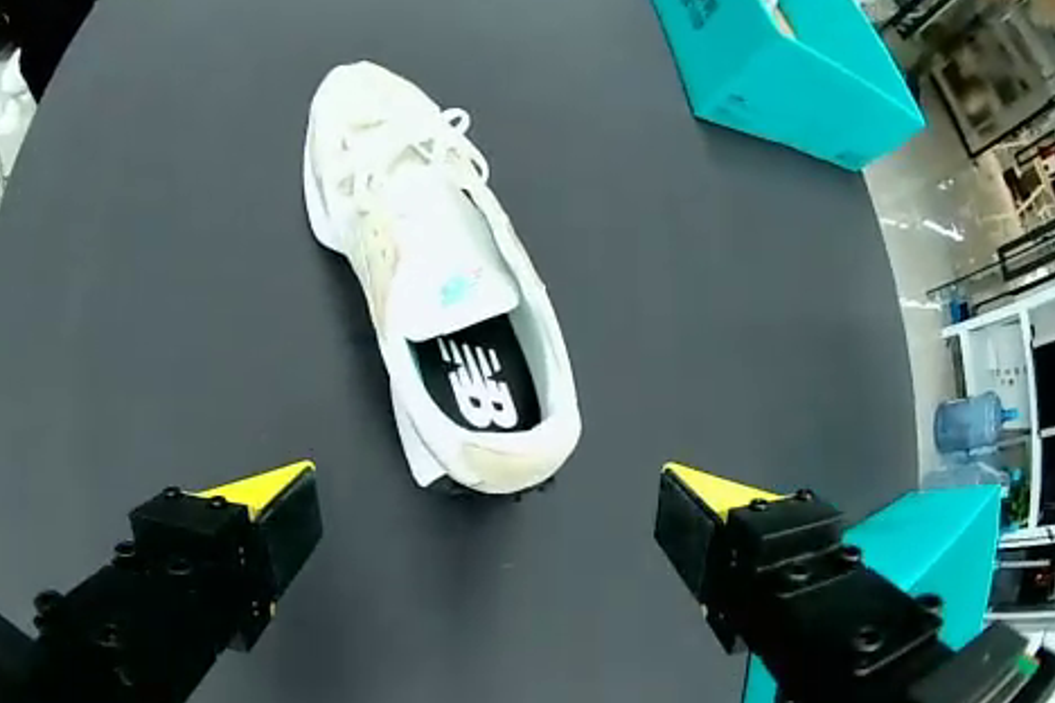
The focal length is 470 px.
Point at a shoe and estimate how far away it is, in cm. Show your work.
Pixel: (402, 201)
Opposite edges: (367, 305), (520, 243)
Size in pixels = sqrt((520 - 367)^2 + (305 - 243)^2) = 165 px
Physical size: about 7.9 cm
Depth = focal length * physical size / size in pixels = 470 * 7.9 / 165 = 22.5 cm
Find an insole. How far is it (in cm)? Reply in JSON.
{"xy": [476, 377], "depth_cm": 22.4}
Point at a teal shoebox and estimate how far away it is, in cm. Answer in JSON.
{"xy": [823, 93], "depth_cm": 35.1}
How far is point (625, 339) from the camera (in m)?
0.334
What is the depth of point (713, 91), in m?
0.391
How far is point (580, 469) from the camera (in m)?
0.299
